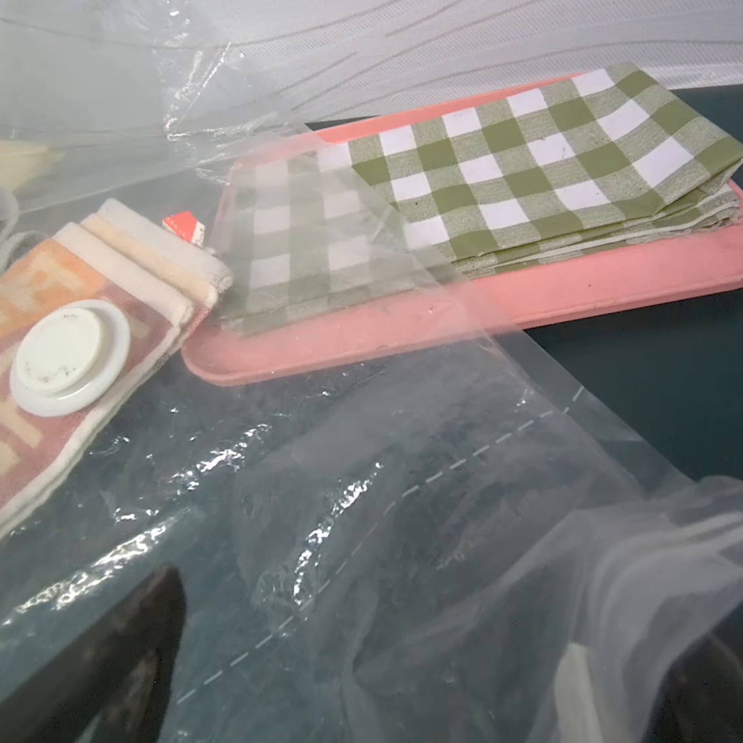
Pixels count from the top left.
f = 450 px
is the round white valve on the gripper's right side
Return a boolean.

false

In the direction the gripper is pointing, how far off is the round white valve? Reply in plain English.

12.8 centimetres or so.

